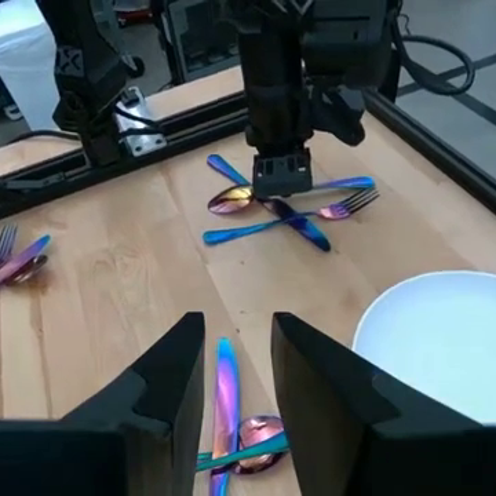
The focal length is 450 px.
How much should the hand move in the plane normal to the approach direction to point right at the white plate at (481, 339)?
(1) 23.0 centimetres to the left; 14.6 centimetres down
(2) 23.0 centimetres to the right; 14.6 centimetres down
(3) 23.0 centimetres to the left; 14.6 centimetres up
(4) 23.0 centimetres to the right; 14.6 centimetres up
2

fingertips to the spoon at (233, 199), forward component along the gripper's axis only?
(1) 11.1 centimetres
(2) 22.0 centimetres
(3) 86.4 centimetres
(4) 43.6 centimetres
4

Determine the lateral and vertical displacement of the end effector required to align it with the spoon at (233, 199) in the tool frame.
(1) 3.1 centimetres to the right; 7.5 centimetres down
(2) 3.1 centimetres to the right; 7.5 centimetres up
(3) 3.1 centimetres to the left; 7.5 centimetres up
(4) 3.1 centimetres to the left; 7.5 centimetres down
1

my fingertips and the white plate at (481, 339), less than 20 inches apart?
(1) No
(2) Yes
2

